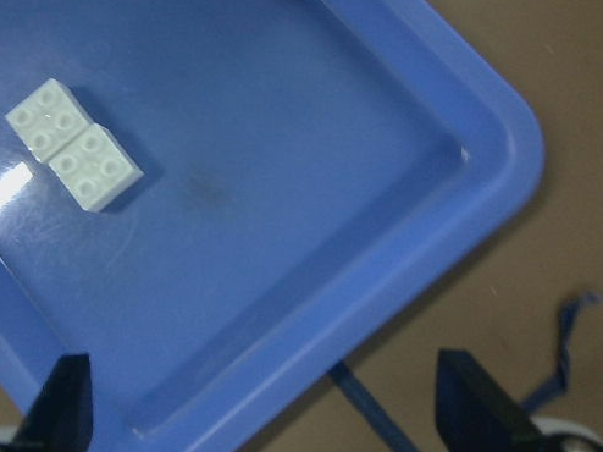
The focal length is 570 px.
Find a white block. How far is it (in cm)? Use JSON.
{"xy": [49, 117], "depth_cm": 28.5}
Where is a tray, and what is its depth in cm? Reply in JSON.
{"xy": [328, 147], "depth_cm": 28.5}
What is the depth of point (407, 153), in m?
0.280
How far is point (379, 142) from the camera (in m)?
0.282
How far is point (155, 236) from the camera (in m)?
0.290
